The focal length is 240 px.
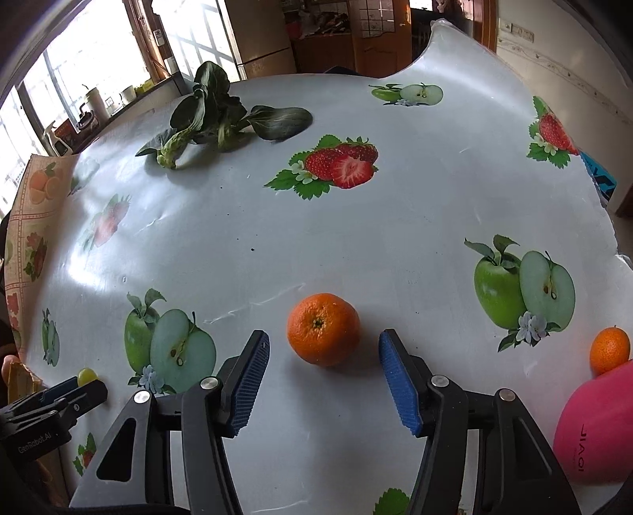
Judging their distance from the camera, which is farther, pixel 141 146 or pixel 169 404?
pixel 141 146

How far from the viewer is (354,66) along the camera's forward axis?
1.322 m

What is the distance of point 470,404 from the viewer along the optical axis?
0.065 meters

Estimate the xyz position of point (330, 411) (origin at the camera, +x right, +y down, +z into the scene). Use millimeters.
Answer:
(4, 70, 109)

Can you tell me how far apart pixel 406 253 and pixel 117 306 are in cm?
22.8

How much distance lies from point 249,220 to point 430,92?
270 mm

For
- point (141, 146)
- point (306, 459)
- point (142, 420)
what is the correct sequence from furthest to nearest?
point (141, 146)
point (306, 459)
point (142, 420)

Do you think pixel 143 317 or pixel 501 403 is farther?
pixel 143 317

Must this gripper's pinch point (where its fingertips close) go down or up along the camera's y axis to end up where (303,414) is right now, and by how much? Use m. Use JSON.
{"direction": "down", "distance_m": 0.036}

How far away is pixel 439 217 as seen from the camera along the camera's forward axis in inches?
5.91

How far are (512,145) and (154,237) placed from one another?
34.8 cm

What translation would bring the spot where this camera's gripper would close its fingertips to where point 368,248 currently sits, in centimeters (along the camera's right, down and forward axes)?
(2.7, -5.2, 1.9)

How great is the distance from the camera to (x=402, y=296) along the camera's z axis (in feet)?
0.432

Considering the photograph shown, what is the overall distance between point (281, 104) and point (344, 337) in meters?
0.263

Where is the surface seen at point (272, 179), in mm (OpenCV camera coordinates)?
(-40, -75, 184)

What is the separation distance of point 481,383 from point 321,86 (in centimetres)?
34.2

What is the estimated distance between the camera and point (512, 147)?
0.532ft

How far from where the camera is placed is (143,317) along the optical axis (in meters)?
0.144

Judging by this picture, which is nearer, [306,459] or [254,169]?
[306,459]

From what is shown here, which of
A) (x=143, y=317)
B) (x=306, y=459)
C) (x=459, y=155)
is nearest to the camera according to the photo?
(x=306, y=459)

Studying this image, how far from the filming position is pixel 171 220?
17.8cm

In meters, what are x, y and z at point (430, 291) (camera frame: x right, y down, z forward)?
(0.061, 0.011, 0.130)

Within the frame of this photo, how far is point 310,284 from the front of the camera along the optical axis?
144mm

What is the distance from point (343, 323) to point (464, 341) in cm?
7.0

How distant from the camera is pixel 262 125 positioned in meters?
0.212

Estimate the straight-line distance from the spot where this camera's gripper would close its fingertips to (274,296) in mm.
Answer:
40

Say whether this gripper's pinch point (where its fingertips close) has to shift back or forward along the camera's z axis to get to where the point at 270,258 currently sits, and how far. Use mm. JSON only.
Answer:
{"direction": "forward", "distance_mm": 25}
